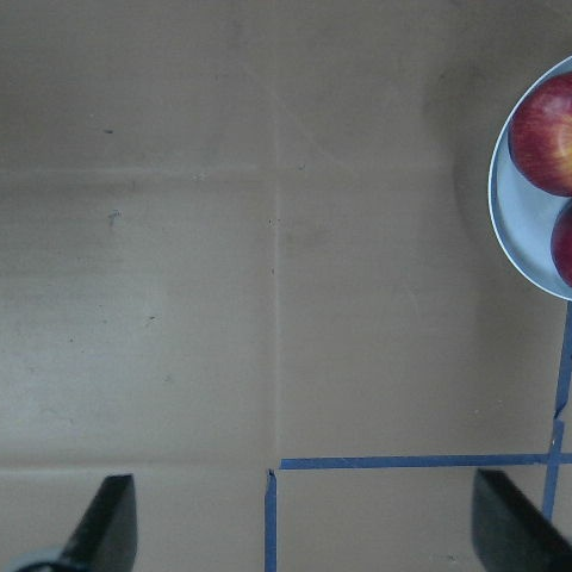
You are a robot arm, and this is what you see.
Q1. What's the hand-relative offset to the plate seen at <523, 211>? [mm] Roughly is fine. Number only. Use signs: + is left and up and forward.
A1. [-182, 90, 255]

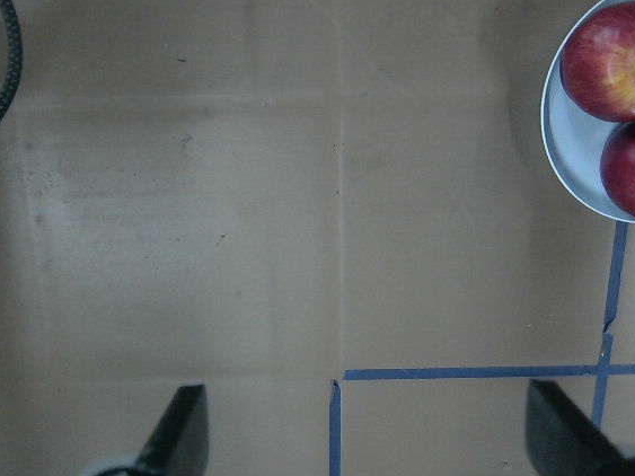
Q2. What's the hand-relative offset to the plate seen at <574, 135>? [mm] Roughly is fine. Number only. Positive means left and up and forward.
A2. [-182, 90, 255]

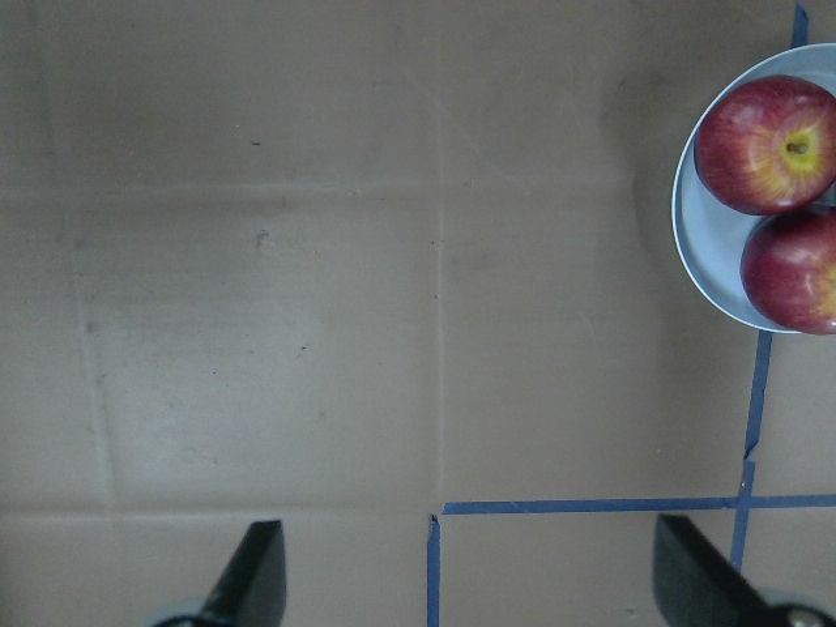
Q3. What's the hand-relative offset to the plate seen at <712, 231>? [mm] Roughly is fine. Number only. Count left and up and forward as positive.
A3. [-183, 90, 254]

